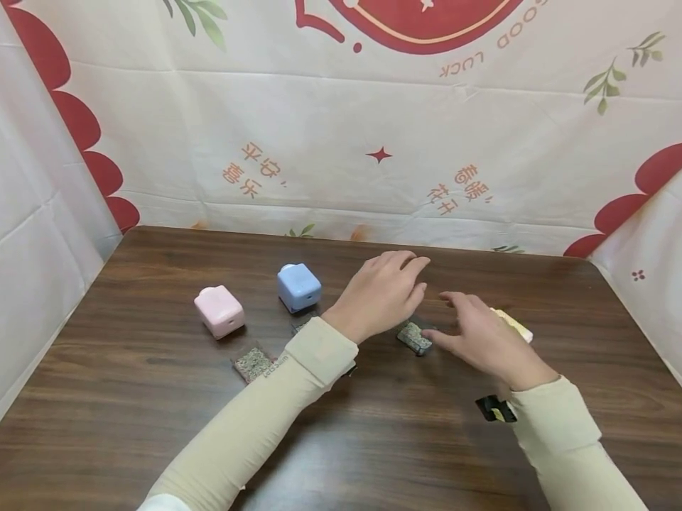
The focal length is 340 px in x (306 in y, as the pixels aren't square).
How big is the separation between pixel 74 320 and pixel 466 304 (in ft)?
2.022

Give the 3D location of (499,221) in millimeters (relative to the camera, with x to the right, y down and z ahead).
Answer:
(313, -75, 700)

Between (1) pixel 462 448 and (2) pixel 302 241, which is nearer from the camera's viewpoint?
(1) pixel 462 448

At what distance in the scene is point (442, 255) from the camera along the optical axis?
2.461 feet

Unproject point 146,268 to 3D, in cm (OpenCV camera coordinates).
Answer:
(-37.1, 2.7, 61.6)

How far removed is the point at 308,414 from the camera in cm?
47.7

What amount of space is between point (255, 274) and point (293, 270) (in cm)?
10.9

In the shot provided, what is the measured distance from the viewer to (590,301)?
27.43 inches

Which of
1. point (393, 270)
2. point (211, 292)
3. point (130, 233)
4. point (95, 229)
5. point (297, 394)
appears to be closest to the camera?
point (297, 394)

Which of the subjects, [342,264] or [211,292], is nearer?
[211,292]

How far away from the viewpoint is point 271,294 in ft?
1.984

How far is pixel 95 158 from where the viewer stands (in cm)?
56.0

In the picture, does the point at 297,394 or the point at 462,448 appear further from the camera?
the point at 462,448

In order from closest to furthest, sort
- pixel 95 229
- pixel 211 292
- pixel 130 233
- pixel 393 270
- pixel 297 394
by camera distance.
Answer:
1. pixel 297 394
2. pixel 393 270
3. pixel 211 292
4. pixel 95 229
5. pixel 130 233

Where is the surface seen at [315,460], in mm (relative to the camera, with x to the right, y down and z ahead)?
(-33, 295, 434)

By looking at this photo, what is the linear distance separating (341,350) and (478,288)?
424 mm

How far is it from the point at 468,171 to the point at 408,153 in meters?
0.117

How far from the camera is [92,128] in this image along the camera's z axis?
0.515 meters

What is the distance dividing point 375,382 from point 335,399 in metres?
0.067

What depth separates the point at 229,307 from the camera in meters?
0.496

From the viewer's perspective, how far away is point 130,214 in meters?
0.667

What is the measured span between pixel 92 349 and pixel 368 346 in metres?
0.440

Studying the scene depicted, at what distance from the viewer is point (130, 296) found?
57.2cm
